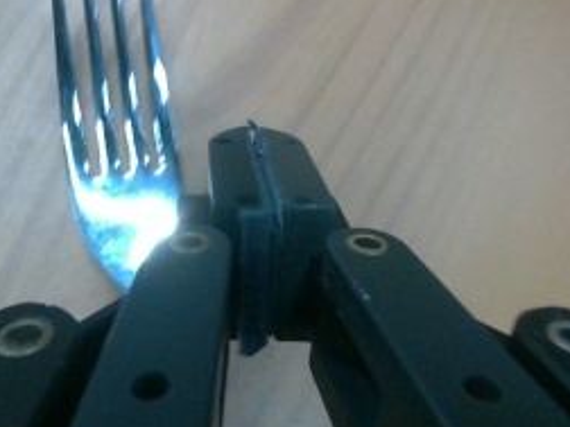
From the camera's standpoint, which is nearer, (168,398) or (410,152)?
(168,398)

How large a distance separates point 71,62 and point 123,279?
1.91 inches

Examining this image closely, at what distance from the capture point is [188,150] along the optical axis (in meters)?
0.110

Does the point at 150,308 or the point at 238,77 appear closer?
the point at 150,308

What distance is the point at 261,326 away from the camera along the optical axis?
3.42 inches

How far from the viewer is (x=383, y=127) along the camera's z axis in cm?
12.7

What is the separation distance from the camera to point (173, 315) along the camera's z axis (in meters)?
0.062

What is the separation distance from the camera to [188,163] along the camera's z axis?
10.9 centimetres

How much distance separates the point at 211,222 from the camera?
0.085 metres

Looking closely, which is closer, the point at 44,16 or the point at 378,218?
the point at 44,16

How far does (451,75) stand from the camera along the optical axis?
0.135 m

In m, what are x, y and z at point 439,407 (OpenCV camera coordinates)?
(0.016, 0.020, 0.054)

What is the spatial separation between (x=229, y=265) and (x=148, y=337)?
0.75 inches

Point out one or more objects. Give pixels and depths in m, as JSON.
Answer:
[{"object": "silver metal fork", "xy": [116, 159], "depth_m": 0.104}]

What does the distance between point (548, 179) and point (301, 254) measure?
0.092 metres

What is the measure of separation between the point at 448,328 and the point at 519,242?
0.085m

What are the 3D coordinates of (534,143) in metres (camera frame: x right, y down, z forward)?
(0.067, -0.019, 0.143)

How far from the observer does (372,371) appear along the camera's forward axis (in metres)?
0.066
